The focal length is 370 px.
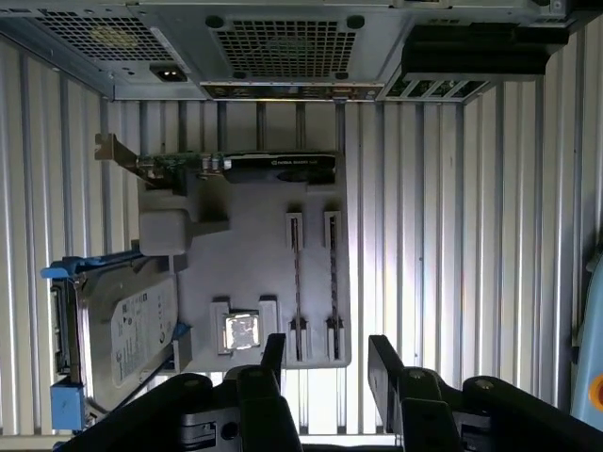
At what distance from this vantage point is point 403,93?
338 millimetres

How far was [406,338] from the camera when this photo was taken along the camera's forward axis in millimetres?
379

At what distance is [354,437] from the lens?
0.386 metres

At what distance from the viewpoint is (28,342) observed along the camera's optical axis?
0.381 meters

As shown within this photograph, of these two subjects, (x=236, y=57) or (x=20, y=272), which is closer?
(x=236, y=57)

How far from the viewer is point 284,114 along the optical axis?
36.8 centimetres

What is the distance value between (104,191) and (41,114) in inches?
3.89

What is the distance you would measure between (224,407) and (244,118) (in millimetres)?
314

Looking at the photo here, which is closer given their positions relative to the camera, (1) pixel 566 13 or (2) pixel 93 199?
(1) pixel 566 13

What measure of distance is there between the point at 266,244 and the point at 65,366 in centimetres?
19.2

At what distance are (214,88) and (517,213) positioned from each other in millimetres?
317

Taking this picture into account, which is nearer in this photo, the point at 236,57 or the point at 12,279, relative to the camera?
the point at 236,57

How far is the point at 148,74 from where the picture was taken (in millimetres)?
333

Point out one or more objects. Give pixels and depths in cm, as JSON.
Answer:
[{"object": "processor chip", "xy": [243, 331], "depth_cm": 36.5}, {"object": "metal bracket", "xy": [112, 152], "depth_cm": 24.7}, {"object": "grey holder tray", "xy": [246, 255], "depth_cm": 36.8}]

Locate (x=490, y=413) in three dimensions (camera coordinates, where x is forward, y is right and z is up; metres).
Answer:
(0.099, 0.051, -0.050)

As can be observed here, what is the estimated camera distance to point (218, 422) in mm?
100

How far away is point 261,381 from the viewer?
10.3 centimetres

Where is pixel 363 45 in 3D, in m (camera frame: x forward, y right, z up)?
(0.244, 0.040, 0.121)
